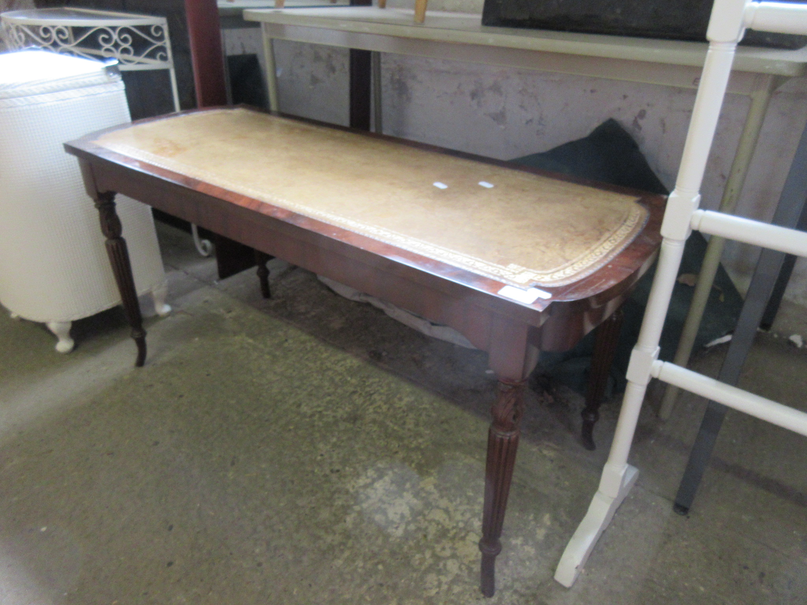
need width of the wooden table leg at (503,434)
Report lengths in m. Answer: Around 0.04 metres.
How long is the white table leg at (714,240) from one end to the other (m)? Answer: Around 0.67 metres.
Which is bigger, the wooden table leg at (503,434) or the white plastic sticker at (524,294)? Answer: The wooden table leg.
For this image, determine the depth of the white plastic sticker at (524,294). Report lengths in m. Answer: Around 1.08 metres.
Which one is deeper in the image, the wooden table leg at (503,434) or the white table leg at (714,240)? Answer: The white table leg.
